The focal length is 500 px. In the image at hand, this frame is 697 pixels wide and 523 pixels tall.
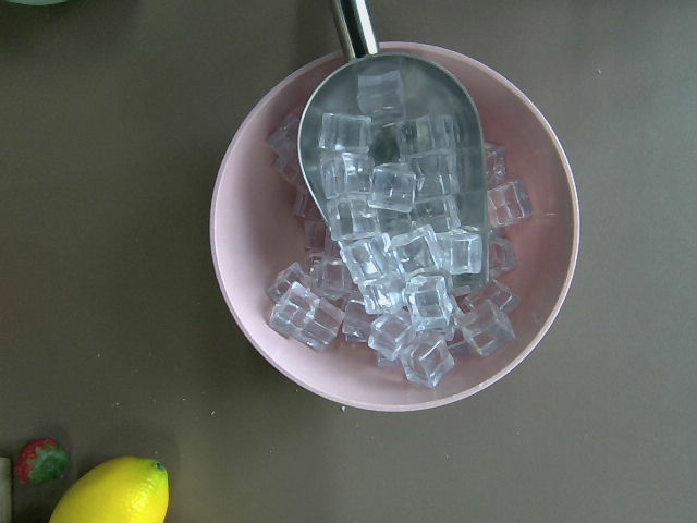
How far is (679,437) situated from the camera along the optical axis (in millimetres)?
362

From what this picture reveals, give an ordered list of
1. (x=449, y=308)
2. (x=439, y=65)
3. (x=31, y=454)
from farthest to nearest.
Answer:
(x=31, y=454)
(x=449, y=308)
(x=439, y=65)

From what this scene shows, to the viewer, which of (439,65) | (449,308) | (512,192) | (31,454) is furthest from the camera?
(31,454)

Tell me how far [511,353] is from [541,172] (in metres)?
0.10

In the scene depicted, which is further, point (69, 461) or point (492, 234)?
point (69, 461)

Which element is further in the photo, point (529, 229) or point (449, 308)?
point (529, 229)

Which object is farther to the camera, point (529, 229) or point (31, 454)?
point (31, 454)

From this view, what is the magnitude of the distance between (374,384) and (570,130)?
22.8 centimetres

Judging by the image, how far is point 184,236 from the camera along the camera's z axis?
0.38 m

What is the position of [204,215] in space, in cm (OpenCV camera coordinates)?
(-10.8, -3.3, 37.5)

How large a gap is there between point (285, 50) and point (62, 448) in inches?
13.47

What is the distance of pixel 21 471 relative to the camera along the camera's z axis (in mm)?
361

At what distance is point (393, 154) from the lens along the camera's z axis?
0.28 meters

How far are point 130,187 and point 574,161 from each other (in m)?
0.33

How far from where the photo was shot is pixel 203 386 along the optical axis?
1.242ft

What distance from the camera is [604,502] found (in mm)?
366

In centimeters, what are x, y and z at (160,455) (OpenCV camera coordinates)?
(-14.3, 14.9, 38.1)

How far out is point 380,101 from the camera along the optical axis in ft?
0.91

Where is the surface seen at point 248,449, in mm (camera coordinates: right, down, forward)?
(-76, 142, 378)

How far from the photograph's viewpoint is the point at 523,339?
0.910 feet

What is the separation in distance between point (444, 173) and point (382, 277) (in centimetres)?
6.7

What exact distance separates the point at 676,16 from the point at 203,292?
1.293ft

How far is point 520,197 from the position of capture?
1.015ft
